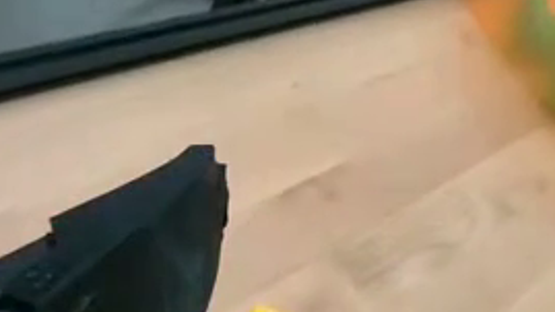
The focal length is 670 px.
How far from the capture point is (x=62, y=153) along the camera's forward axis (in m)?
0.396

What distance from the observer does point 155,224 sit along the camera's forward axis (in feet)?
0.281

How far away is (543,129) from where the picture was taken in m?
0.570

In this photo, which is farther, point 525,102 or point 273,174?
point 525,102

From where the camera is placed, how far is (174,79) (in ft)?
1.473

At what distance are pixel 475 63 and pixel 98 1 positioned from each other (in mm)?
1200

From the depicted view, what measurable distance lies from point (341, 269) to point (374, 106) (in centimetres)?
14.0

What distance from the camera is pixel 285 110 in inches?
18.52

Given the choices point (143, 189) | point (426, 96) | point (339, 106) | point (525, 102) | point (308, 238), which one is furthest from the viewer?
point (525, 102)

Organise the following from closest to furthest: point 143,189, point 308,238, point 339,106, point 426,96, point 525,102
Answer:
1. point 143,189
2. point 308,238
3. point 339,106
4. point 426,96
5. point 525,102

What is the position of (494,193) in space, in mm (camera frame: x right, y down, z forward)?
(167, 29, 504)

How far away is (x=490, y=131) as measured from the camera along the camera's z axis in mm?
540

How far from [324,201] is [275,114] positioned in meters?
0.070

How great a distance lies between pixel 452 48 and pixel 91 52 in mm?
313

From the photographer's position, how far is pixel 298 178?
0.444 m

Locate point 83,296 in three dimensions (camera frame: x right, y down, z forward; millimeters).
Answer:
(-19, 14, 72)

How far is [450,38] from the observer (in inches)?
23.14

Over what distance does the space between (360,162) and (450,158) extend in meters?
0.084

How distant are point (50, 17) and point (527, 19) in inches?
47.02

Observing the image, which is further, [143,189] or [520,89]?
[520,89]

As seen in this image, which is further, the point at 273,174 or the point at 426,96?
the point at 426,96

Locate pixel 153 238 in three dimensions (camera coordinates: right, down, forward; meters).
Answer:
(-0.014, 0.010, 0.085)

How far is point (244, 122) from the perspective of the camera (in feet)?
1.480
